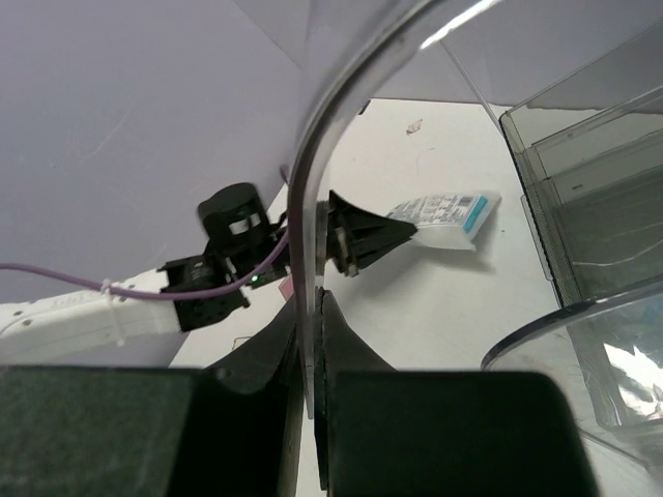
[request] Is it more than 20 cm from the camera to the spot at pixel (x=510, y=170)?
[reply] Yes.
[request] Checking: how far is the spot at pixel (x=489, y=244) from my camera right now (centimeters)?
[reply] 46.9 cm or so.
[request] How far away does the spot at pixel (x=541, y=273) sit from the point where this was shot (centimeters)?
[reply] 41.4 cm from the camera.
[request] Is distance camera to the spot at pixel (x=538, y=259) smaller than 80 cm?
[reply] Yes.
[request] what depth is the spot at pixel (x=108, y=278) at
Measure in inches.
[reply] The camera is 30.2 in from the spot at pixel (x=108, y=278).
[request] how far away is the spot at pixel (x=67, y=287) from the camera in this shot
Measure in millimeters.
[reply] Estimated at 736 mm.
